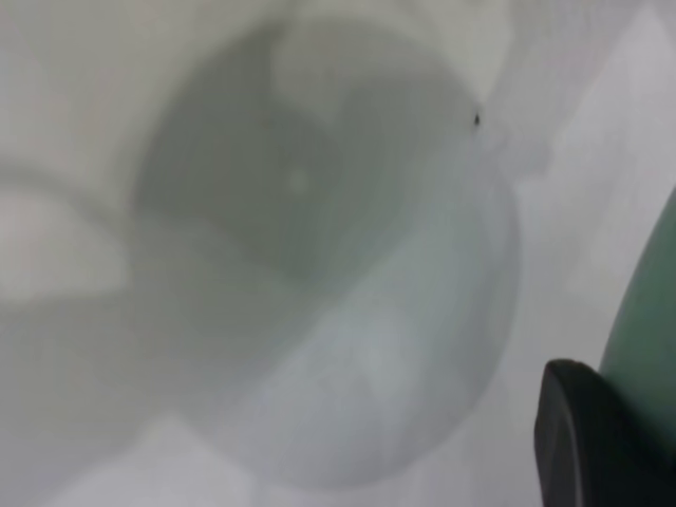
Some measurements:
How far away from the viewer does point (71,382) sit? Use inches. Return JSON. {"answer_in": 8.4}
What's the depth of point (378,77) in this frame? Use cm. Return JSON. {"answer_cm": 28.7}
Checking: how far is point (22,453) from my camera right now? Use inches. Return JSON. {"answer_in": 8.1}
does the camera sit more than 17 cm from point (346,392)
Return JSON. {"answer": true}
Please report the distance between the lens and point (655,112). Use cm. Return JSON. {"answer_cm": 42.9}
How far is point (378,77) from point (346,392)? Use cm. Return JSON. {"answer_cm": 14.0}
